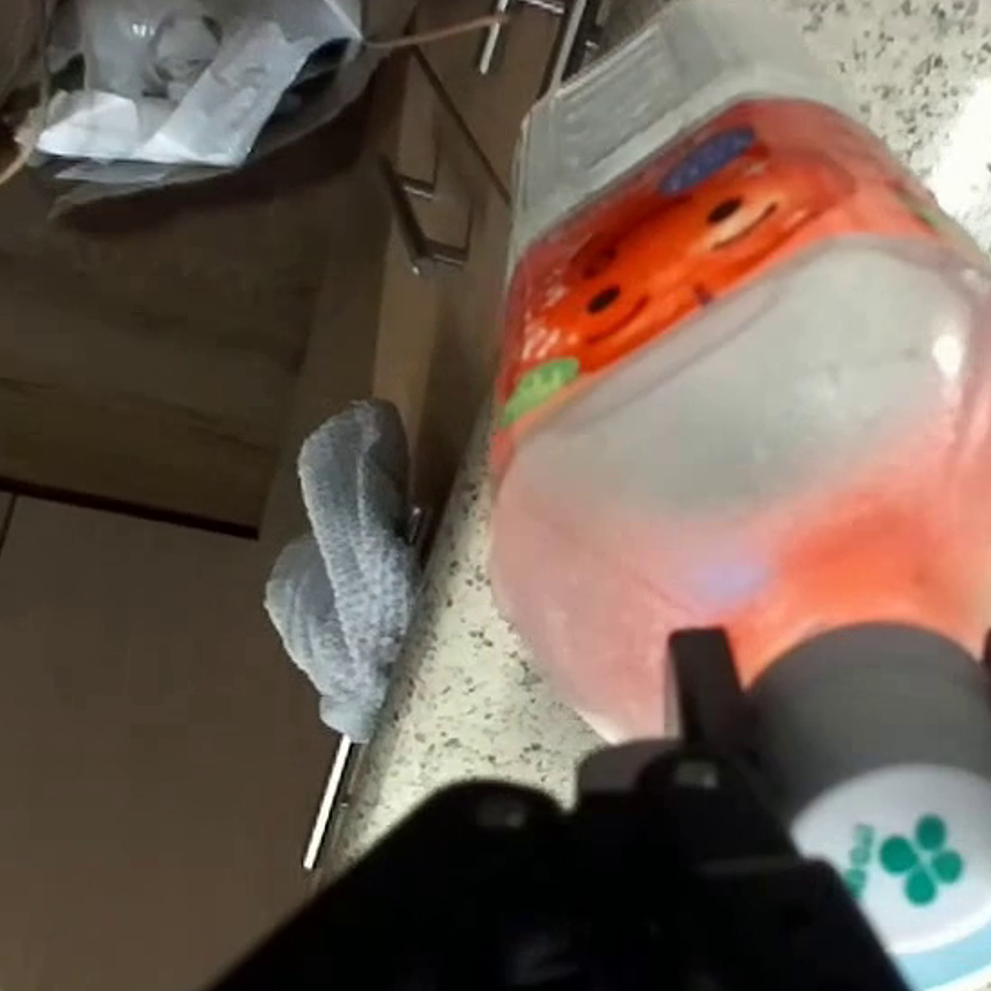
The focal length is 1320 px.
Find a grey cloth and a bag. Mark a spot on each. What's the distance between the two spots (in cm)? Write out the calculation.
Grey cloth: pixel (345, 565), depth: about 58.0 cm
Bag: pixel (206, 53), depth: about 75.7 cm
Gap in the image plane: about 32.0 cm
Depth gap = 75.7 - 58.0 = 17.7 cm
Distance = sqrt(gap in the image plane^2 + depth gap^2) = sqrt(32.0^2 + 17.7^2) = 36.6 cm
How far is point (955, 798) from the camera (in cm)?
14.2
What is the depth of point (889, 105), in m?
0.435
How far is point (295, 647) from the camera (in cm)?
61.6
